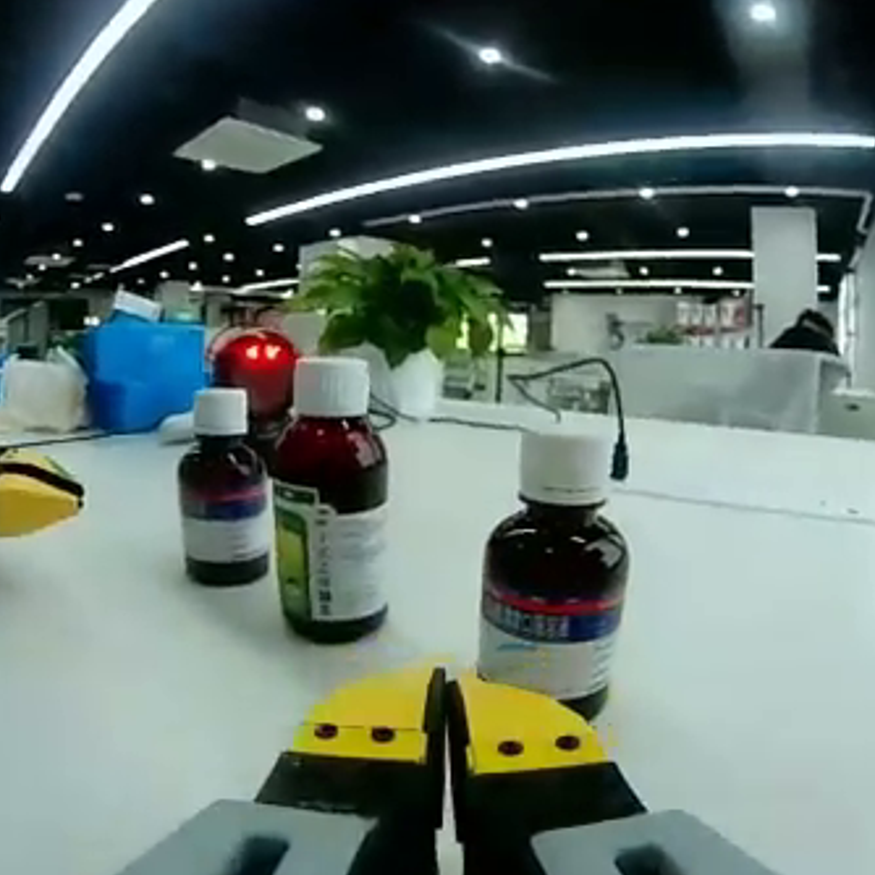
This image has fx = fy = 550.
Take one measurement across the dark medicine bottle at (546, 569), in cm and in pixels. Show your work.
Real size ~ 4.3 cm
Edges: (486, 559), (623, 582)
Size in the image = sqrt((623 - 486)**2 + (582 - 559)**2) = 139 px
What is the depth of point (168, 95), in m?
3.163
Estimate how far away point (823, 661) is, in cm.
18.0
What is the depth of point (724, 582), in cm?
27.8
